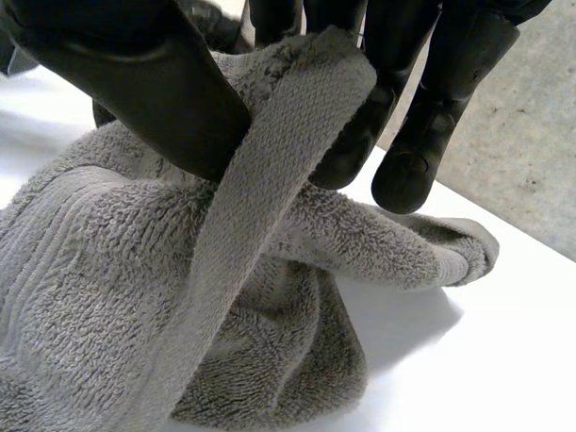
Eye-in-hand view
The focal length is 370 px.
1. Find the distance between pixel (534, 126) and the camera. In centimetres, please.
Roughly 59.0 centimetres from the viewpoint.
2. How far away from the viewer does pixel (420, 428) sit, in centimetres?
24.0 centimetres, roughly.
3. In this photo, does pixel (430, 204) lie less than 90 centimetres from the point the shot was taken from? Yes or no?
yes
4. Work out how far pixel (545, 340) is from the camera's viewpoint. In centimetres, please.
Looks like 36.6 centimetres.
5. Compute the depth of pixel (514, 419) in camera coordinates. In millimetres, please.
That's 270 millimetres.
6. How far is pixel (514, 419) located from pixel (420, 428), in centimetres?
Close to 8.5 centimetres.
